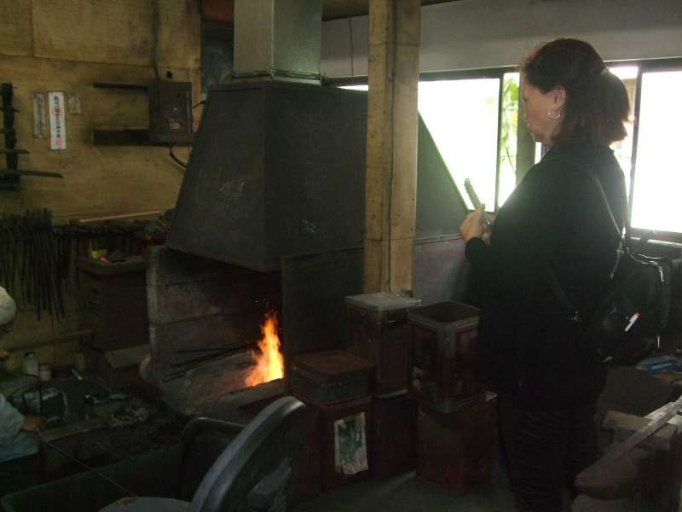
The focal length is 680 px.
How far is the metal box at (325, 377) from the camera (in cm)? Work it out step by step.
Opposite edges: (289, 382), (372, 371)
True span: about 39.5 cm
Apparent span = sqrt((372 - 289)^2 + (382 - 371)^2) = 84 px
Distance from the camera = focal length * true span / apparent span = 680 * 39.5 / 84 = 319.8 cm
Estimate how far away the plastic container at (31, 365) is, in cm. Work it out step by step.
Opposite edges: (31, 352), (31, 375)
True span: about 16.6 cm
Apparent span = 375 - 352 = 23 px
Distance from the camera = focal length * true span / apparent span = 680 * 16.6 / 23 = 490.8 cm
